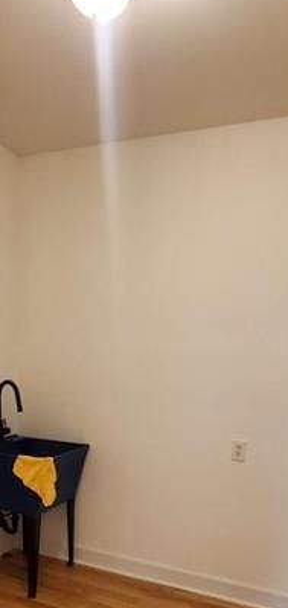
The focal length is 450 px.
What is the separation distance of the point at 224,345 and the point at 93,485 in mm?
1117

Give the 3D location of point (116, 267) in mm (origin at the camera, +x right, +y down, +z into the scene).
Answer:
(-159, -176, 2661)

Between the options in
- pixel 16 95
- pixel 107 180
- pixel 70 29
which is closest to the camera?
pixel 70 29

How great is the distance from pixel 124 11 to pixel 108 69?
1.08 feet

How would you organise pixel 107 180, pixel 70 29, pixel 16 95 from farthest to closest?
1. pixel 107 180
2. pixel 16 95
3. pixel 70 29

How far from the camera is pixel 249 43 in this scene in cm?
200

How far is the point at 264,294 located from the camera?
2.39m

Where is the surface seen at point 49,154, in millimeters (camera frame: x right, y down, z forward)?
(-563, -825, 2896)

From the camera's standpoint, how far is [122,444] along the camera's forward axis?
99.7 inches

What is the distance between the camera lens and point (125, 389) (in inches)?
101

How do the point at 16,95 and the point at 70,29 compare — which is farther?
the point at 16,95

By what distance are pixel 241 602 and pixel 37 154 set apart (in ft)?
9.17

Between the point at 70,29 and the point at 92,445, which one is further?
the point at 92,445

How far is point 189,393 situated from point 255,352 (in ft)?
1.29

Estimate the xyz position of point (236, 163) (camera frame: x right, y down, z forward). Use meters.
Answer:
(0.44, -0.64, 2.54)

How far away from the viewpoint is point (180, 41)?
1.98 metres

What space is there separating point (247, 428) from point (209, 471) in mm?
309

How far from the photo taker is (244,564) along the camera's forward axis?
2.23 metres

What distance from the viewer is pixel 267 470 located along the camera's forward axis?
2263 mm

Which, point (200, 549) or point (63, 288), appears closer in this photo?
point (200, 549)

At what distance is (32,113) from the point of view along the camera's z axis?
8.09 feet

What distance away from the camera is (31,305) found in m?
2.83

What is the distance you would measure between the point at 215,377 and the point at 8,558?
5.61ft
